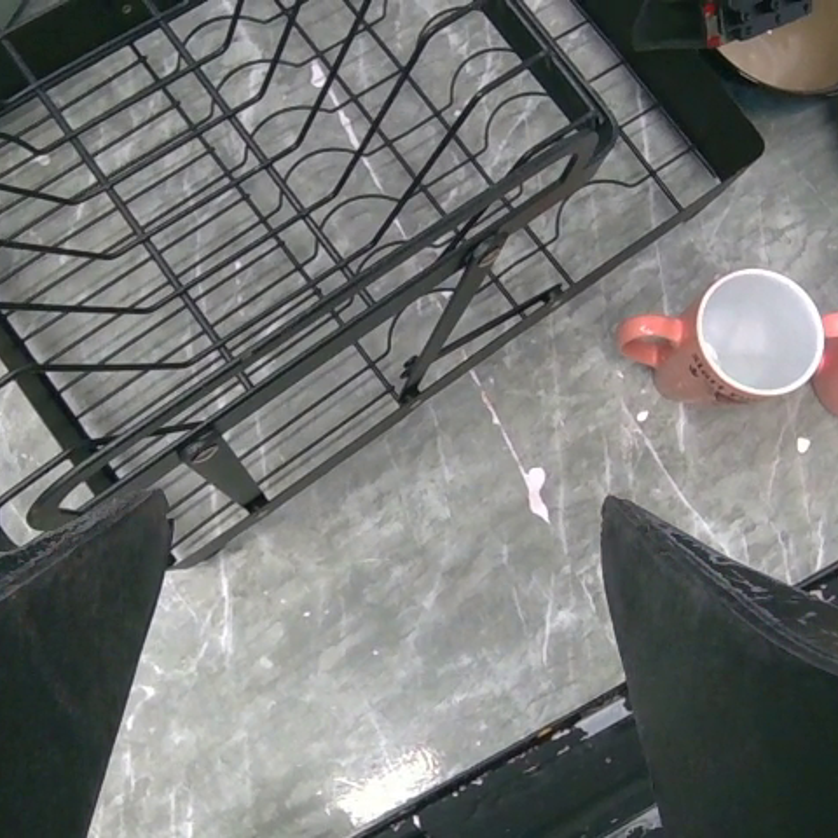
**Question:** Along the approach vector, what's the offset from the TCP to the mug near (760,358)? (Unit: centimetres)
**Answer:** 22.7

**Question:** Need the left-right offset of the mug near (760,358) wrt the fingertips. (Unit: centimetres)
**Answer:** 20.7 right

